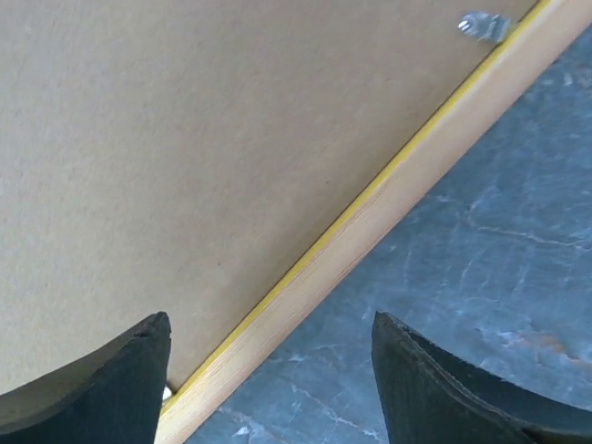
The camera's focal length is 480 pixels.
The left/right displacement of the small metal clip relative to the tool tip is 7 centimeters to the right.
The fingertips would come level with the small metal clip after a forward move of 8 centimeters.
